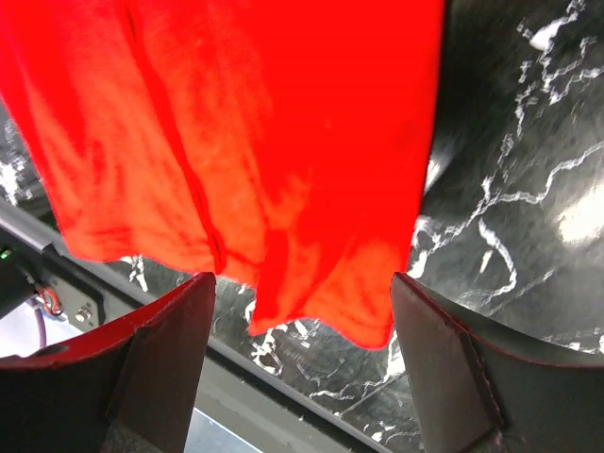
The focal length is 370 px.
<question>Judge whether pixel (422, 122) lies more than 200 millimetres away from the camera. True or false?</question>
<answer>false</answer>
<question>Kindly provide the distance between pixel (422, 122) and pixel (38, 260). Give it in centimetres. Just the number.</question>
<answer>38</answer>
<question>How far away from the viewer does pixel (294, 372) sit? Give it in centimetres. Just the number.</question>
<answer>29</answer>
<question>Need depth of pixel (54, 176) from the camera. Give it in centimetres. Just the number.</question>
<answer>24</answer>
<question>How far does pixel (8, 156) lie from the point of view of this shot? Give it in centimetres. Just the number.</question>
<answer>28</answer>
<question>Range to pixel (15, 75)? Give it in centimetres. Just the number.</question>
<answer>21</answer>
